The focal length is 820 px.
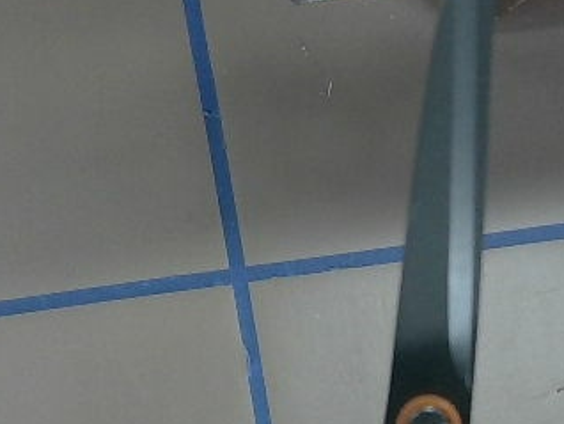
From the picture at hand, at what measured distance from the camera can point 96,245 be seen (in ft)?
1.682

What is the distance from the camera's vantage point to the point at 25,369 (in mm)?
520

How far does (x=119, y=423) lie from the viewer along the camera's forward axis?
519 mm

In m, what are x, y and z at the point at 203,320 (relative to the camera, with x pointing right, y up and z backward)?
(-0.049, -0.067, -0.512)

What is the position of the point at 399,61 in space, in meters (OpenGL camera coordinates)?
(0.071, 0.091, -0.497)

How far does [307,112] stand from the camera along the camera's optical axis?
502 millimetres

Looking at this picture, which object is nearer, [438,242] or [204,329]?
[438,242]

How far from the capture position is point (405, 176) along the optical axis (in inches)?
19.72

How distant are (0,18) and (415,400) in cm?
44.1

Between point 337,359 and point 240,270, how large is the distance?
8.2cm

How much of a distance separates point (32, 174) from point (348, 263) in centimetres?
19.8

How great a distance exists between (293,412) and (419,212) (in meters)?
0.391

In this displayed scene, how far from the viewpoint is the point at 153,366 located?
0.516 m

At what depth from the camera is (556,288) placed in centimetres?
50.0

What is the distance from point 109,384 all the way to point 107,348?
0.074 ft

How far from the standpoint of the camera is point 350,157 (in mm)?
502

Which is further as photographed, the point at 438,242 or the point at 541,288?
the point at 541,288

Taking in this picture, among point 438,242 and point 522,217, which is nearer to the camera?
point 438,242

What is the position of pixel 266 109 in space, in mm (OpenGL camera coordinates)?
(-9, 62, -503)

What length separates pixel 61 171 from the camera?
51.1 centimetres

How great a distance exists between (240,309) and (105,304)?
83mm
